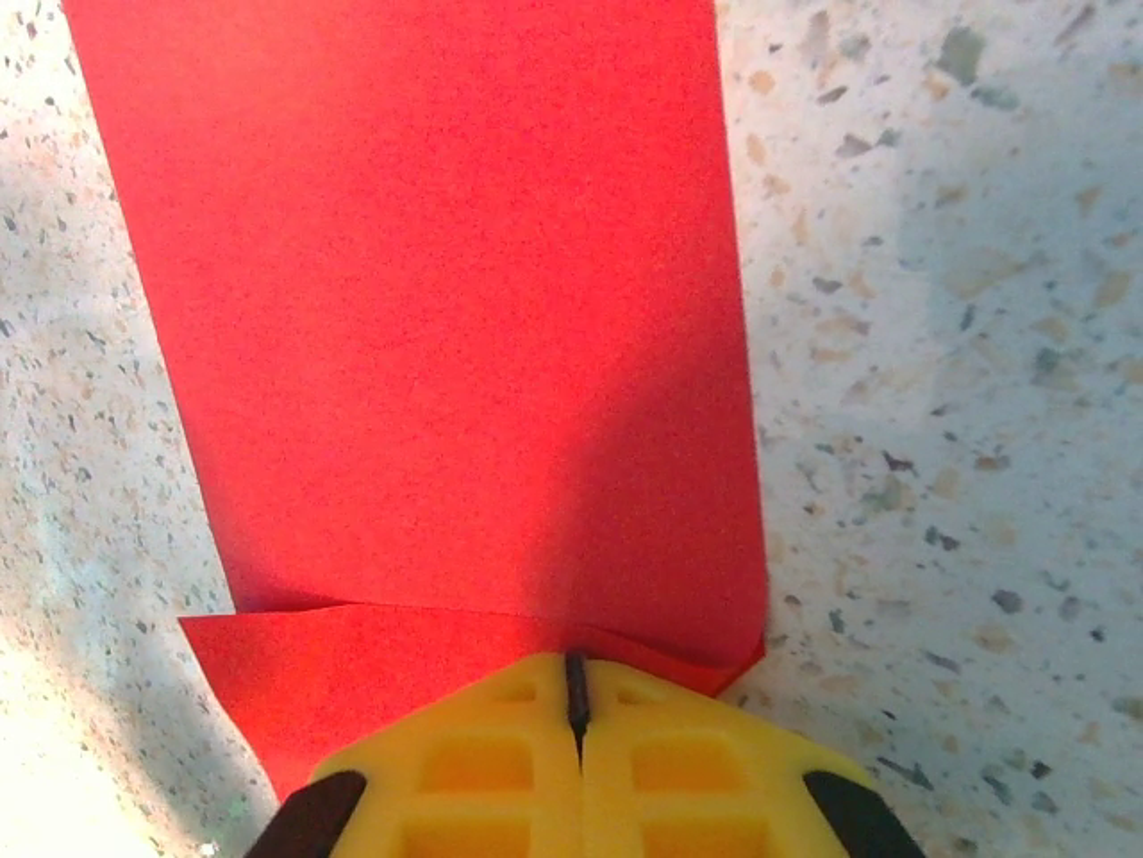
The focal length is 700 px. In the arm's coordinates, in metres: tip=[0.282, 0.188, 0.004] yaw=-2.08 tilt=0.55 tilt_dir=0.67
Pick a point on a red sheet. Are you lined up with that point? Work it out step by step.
Red sheet: pixel (431, 227)
Going straight down, the gripper lands at: (587, 692)
Error right in the picture ≈ -0.021 m
Error up in the picture ≈ 0.060 m
Picture right, in the arm's axes = (cos(yaw), sin(yaw)) = (cos(-2.08), sin(-2.08)) = (-0.487, -0.873)
Picture up, in the arm's axes = (-sin(yaw), cos(yaw)) = (0.873, -0.487)
Move = error right · picture right + error up · picture up = -0.021 · (-0.487, -0.873) + 0.060 · (0.873, -0.487) = (0.063, -0.011) m
Target = tip + move = (0.282, 0.188) + (0.063, -0.011) = (0.345, 0.177) m
Length of the move = √(0.063² + (-0.011)²) = 0.064 m
Lined up (within 0.02 m)? 0.064 ≥ 0.02, so no
